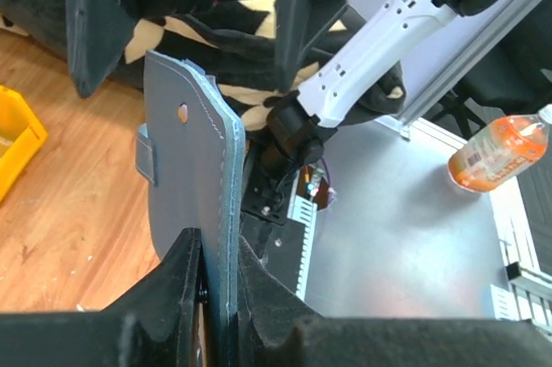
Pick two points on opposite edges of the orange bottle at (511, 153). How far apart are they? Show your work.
True size: about 10.3 cm
Endpoints: (491, 122), (523, 170)
Size in the image = sqrt((523 - 491)^2 + (170 - 122)^2) = 58 px
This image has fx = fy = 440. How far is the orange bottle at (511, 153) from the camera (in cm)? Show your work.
Distance from the camera = focal length * true size / size in the image = 440 * 10.3 / 58 = 78.1 cm
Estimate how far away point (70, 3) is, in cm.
16.3
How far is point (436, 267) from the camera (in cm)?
71.0
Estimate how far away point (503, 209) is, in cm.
87.0
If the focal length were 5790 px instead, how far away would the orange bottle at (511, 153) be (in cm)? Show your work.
Distance from the camera = focal length * true size / size in the image = 5790 * 10.3 / 58 = 1028.2 cm
